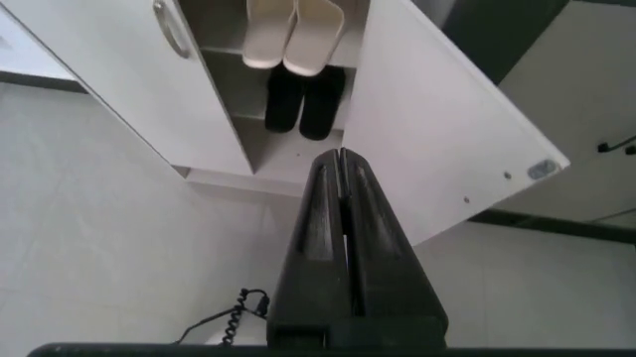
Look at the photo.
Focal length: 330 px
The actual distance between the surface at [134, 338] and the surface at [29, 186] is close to 57.6 cm.
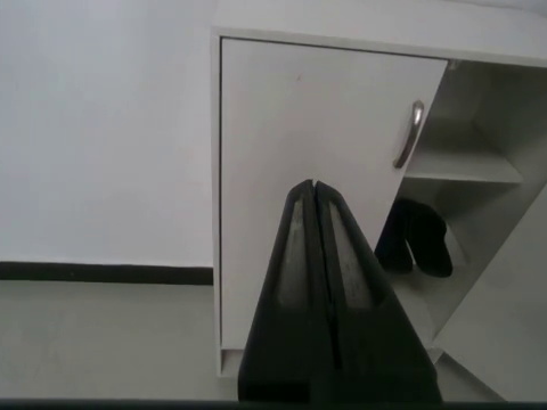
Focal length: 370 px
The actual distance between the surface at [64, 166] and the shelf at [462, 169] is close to 62.5 cm.
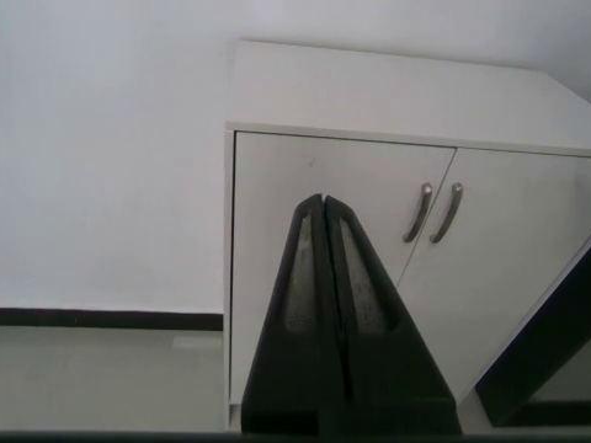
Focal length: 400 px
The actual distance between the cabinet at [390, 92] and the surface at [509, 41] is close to 24.3 cm.
